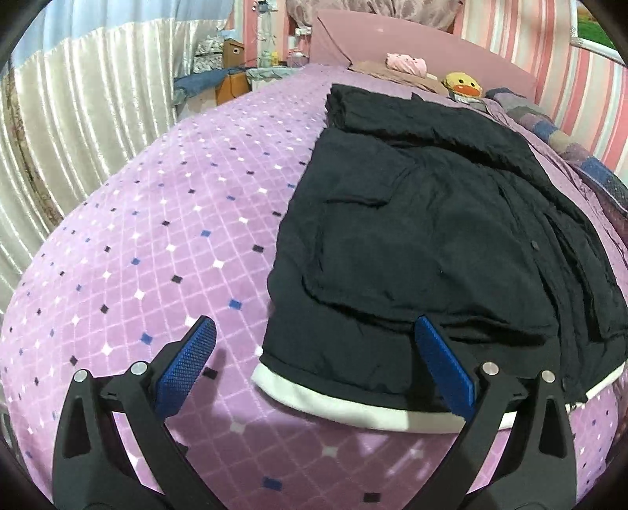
### Is the surface at (220, 132) farther from the camera than the surface at (451, 226), or is it the other way around?
Looks like the surface at (220, 132).

### Which is the more distant of the surface at (245, 326) and the surface at (435, 208)?
The surface at (435, 208) sits farther back.

### Which is the more distant of the surface at (298, 372) and the surface at (403, 111)?
Looks like the surface at (403, 111).

### distance camera the surface at (345, 142)
Around 292 mm.

### Give an estimate of the distance between the surface at (435, 208) and the surface at (451, 226).
They're about 27 mm apart.

### What distance separates the surface at (403, 111) from the surface at (245, 326)?
My estimate is 404 mm.

